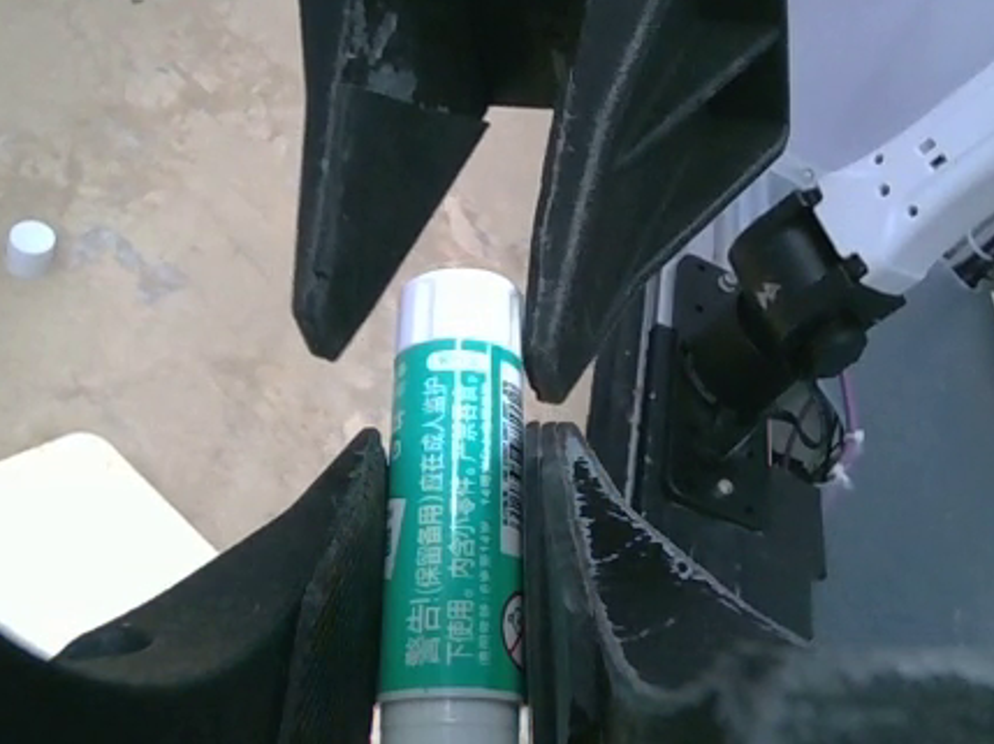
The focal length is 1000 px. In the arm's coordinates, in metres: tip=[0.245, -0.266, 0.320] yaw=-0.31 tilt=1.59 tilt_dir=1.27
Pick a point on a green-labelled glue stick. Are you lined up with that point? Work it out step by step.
Green-labelled glue stick: at (457, 511)
Going straight down, the gripper lands at: (473, 438)
Error right in the picture ≈ -0.006 m
Error up in the picture ≈ -0.019 m
Picture right, in the arm's axes = (cos(yaw), sin(yaw)) = (cos(-0.31), sin(-0.31)) = (0.952, -0.305)
Picture up, in the arm's axes = (-sin(yaw), cos(yaw)) = (0.305, 0.952)
Move = error right * picture right + error up * picture up = -0.006 * (0.952, -0.305) + (-0.019) * (0.305, 0.952) = (-0.012, -0.016) m
Goal = tip + move = (0.245, -0.266) + (-0.012, -0.016) = (0.233, -0.282) m
Length of the move = sqrt((-0.012)^2 + (-0.016)^2) = 0.02000 m
Lined up (within 0.02 m)? 0.02000 >= 0.02, so no
